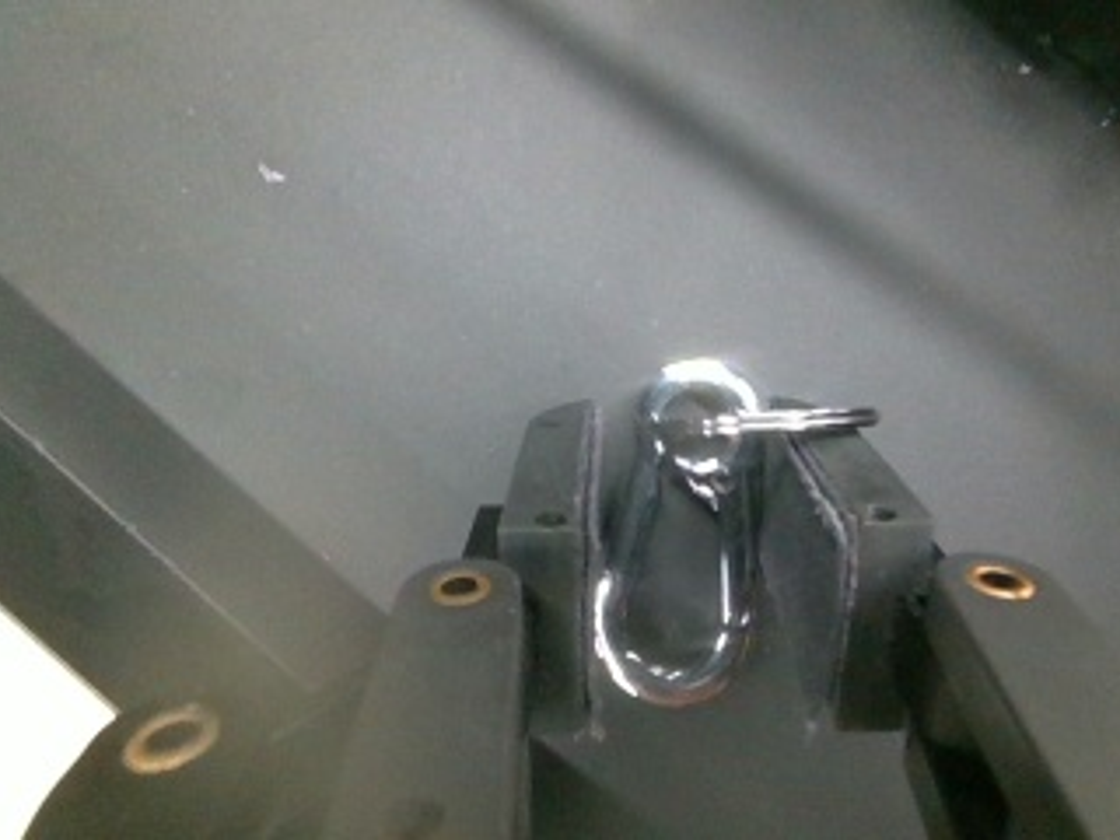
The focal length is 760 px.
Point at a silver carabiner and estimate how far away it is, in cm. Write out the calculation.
Position in the image: (701, 421)
Edges: (609, 673), (760, 409)
Apparent span = √((760 − 609)² + (673 − 409)²) = 304 px
True span ≈ 3.8 cm
Distance from the camera = focal length × true span / apparent span = 760 × 3.8 / 304 = 9.5 cm
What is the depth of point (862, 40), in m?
0.119
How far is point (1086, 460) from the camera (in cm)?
11.5
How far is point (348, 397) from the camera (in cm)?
11.7
